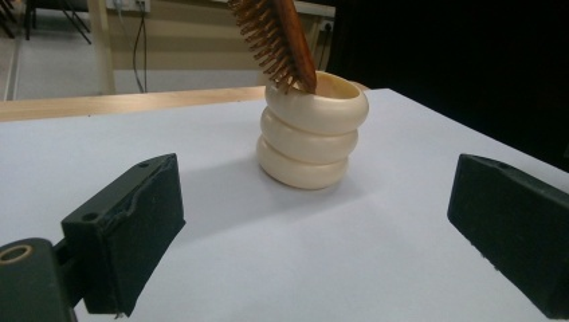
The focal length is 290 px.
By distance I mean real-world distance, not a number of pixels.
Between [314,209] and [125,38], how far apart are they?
1423 millimetres

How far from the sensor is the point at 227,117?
41.0cm

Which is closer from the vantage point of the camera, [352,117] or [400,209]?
[352,117]

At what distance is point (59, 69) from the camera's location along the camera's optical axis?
6.876 ft

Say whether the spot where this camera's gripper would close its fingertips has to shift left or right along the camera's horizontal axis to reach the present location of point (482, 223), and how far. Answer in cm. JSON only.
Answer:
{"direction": "right", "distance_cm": 4.8}

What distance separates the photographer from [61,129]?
0.313 metres

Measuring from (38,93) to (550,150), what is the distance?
8.260 feet

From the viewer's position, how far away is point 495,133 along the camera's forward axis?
3.281ft

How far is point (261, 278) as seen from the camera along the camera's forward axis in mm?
215

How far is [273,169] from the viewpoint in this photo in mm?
299

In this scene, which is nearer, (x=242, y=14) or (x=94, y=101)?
(x=242, y=14)

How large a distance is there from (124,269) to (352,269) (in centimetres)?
20.5

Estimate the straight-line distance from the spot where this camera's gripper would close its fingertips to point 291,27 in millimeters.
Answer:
137

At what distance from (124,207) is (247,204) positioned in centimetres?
21.3

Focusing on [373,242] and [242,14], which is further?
[373,242]

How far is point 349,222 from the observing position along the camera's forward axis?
0.930ft

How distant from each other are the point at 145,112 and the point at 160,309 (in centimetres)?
27.3

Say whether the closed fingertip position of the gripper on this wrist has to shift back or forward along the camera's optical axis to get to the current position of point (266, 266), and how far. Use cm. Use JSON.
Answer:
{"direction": "forward", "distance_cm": 11.4}

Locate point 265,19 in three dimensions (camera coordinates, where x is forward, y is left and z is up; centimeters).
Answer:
(20.6, 1.4, 10.1)

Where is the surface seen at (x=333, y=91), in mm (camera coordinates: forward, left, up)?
(317, -53, 76)

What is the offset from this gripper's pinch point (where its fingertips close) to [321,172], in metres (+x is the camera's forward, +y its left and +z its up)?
(0.178, -0.026, -0.009)

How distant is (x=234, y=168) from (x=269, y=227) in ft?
0.294

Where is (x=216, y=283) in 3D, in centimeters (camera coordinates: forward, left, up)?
(20.5, 4.8, -8.7)

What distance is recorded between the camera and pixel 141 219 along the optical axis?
0.072m

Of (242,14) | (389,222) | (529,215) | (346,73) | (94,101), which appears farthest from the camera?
(346,73)

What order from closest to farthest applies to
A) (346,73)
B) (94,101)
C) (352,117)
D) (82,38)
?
(352,117) → (94,101) → (346,73) → (82,38)

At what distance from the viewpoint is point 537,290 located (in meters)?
0.071
